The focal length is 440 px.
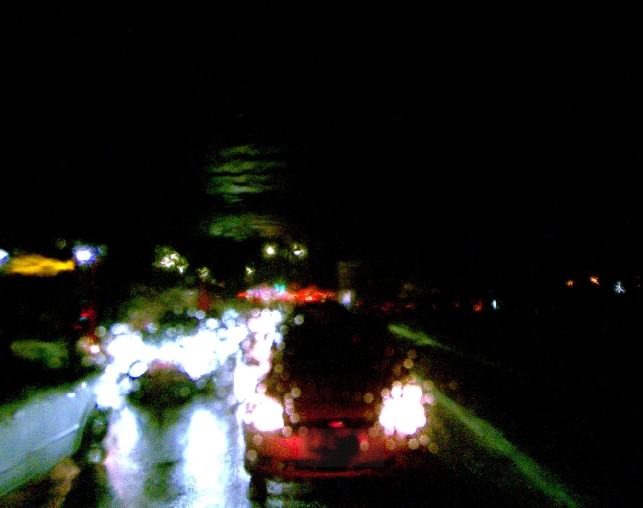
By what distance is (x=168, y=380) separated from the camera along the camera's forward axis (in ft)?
26.4

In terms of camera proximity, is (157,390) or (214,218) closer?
(157,390)

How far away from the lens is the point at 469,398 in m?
6.42

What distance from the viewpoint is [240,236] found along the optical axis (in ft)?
73.2

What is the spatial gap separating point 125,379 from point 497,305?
57.0 meters

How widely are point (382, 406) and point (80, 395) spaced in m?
2.86

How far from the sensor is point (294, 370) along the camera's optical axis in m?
5.18

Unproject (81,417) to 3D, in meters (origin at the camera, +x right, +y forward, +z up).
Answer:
(-2.26, 4.03, -1.53)

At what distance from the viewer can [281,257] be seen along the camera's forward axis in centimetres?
8074

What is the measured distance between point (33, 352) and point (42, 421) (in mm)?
706

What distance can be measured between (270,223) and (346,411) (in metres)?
15.6

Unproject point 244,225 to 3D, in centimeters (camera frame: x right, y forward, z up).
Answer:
(-328, 1921, 119)

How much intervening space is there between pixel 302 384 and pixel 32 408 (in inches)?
90.6

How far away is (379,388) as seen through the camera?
3987 millimetres

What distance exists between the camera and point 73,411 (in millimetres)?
3944

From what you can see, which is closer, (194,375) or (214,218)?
(194,375)

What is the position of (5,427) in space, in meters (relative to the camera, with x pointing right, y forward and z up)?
(-2.29, 3.12, -1.25)

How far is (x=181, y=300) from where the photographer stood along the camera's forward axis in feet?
27.3

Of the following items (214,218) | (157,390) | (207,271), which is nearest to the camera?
(157,390)

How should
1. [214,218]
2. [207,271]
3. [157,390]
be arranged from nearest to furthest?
[157,390] → [214,218] → [207,271]

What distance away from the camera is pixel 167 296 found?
8.23 metres

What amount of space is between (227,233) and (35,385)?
17.4m
